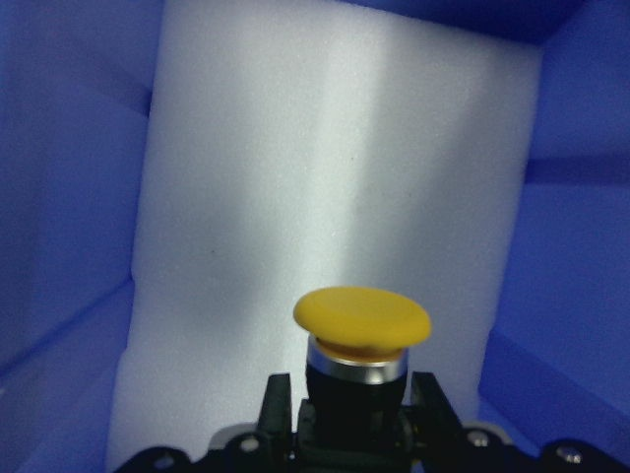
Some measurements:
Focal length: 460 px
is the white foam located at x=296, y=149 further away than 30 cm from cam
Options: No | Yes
No
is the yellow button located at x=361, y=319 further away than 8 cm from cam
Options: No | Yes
Yes
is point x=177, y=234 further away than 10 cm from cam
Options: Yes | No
Yes
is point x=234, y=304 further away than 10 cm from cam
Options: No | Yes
Yes
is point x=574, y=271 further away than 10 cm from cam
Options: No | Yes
Yes
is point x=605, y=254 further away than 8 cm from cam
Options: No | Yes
Yes
